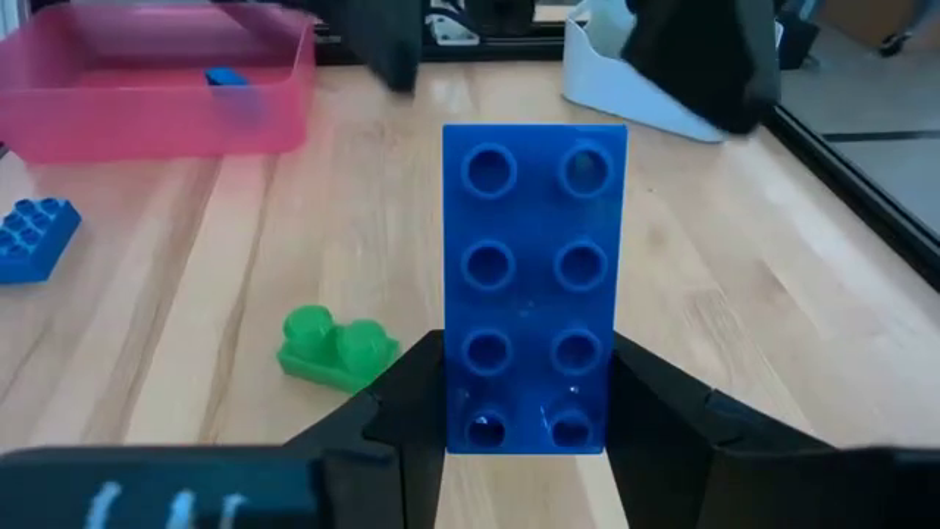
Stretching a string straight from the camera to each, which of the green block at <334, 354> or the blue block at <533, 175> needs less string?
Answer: The blue block.
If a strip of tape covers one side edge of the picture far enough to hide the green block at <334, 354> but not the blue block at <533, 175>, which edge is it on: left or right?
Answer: Left.
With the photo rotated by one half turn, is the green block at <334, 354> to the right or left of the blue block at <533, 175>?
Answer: Right.
